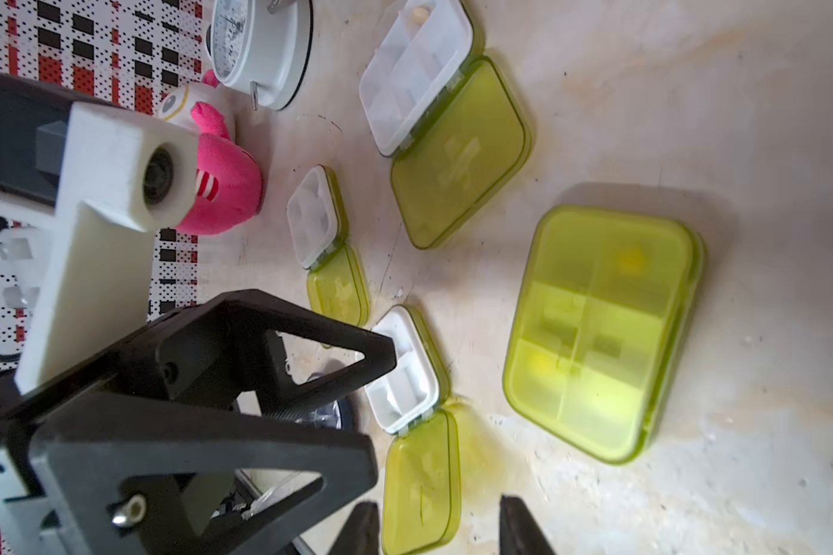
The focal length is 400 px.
[request] Should the closed lime-green pillbox be slid right or left to be centred horizontally, assuming the camera doesn't move?
Options: right | left
[reply] left
[request] Is the green lid on the right-hand or left-hand side of the closed lime-green pillbox in this picture?
Options: right | left
[reply] left
[request] Moving the closed lime-green pillbox toward the green lid: up or down, as seen in the picture?
Options: down | up
[reply] down
